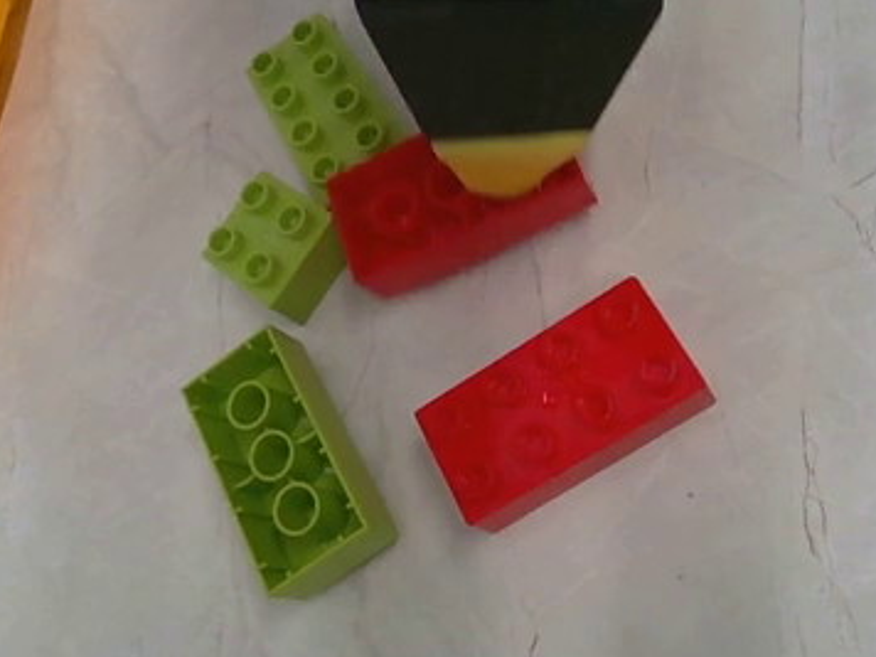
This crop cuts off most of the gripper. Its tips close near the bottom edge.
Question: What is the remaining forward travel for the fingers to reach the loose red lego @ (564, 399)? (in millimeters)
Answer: roughly 121 millimeters

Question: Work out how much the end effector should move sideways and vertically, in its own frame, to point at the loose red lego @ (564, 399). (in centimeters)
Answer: right: 3.5 centimeters, down: 5.3 centimeters

